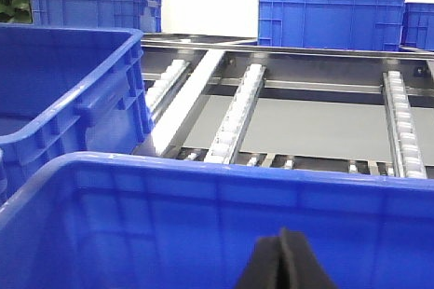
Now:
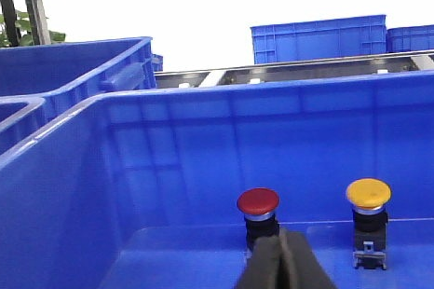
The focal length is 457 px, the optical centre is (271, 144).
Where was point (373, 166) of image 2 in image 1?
[372, 269]
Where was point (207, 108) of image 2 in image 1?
[190, 188]
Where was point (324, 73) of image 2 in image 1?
[331, 66]
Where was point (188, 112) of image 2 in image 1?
[168, 188]
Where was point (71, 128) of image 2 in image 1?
[25, 214]
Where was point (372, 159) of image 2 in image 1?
[371, 261]
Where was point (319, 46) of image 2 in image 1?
[330, 21]
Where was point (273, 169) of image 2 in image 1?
hidden
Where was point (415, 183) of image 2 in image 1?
out of view
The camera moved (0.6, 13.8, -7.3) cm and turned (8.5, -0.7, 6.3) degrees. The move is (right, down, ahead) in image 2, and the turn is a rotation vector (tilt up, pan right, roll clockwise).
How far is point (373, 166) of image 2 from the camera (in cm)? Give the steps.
Match in image 1: (372, 269)
Lens distortion: small
Without the rotation = (372, 269) rotated by (-8.5, 0.7, -6.3) degrees = (401, 333)
Disparity in y = 333 - 166 = 167 px
Pixels from centre = 333 - 144 = 189 px
Depth = (focal length * move down - pixels from centre * move ahead) / disparity = (457 * 13.8 - 189 * (-7.3)) / 167 = (6306.6 - (-1379.7)) / 167 = 7686.3 / 167 = 46.0 cm
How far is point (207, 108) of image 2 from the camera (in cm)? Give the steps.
Match in image 1: (190, 188)
Lens distortion: small
Without the rotation = (190, 188) rotated by (-8.5, 0.7, -6.3) degrees = (203, 266)
Disparity in y = 266 - 108 = 158 px
Pixels from centre = 266 - 144 = 122 px
Depth = (focal length * move down - pixels from centre * move ahead) / disparity = (457 * 13.8 - 122 * (-7.3)) / 158 = (6306.6 - (-890.6)) / 158 = 7197.2 / 158 = 45.6 cm
